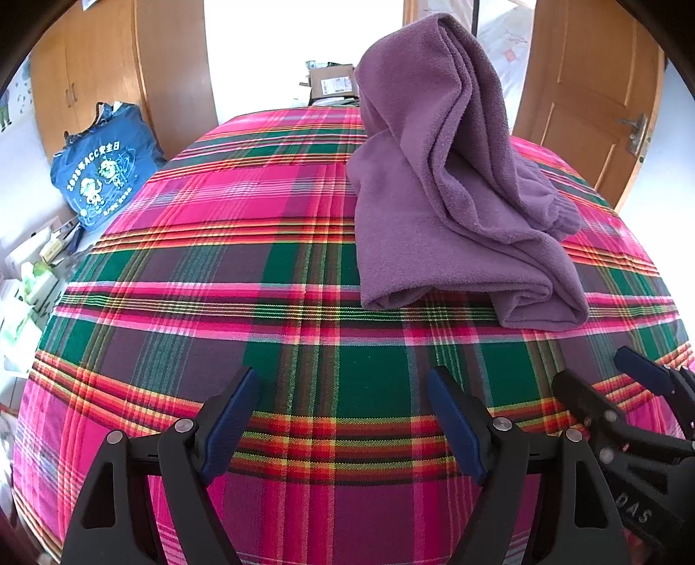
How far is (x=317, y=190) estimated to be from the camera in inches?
8.68

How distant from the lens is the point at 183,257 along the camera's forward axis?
0.560 feet

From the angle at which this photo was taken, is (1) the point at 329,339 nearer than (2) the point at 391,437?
No

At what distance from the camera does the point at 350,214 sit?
0.20 meters

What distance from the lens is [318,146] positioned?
11.43 inches

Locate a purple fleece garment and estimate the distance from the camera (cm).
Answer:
(439, 209), 12.1 cm

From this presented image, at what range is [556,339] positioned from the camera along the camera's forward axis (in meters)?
0.13

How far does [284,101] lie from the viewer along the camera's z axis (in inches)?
40.65

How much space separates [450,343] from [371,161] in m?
0.13

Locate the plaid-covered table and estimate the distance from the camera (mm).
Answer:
(269,261), 167 mm

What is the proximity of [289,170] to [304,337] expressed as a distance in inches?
7.56

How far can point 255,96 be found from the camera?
3.272 ft

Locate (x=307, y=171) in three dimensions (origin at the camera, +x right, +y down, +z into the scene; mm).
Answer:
(-40, -128, 246)

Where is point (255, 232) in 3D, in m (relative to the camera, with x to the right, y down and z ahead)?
(-0.067, -0.049, 0.186)

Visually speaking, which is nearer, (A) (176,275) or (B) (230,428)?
(B) (230,428)

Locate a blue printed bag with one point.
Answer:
[102, 170]

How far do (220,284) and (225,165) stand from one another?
7.66 inches

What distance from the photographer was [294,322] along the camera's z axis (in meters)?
0.14

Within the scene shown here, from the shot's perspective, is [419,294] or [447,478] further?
[419,294]

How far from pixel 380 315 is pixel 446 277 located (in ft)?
0.14
